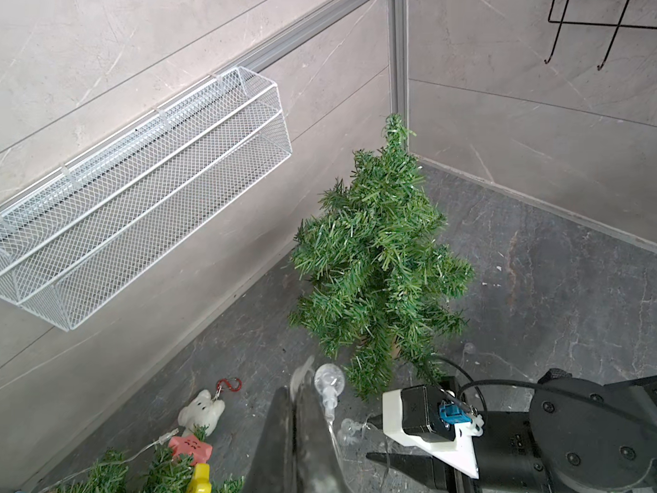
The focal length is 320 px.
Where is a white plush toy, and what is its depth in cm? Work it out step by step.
Pixel: (203, 410)
Endpoints: (186, 406), (215, 426)
Apparent size = √((215 - 186)² + (426 - 406)²) = 35 px
Physical size ≈ 6.5 cm
Depth = focal length · physical size / apparent size = 320 · 6.5 / 35 = 59.4 cm
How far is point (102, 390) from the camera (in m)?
0.67
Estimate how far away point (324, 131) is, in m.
0.76
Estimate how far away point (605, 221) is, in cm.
68.3
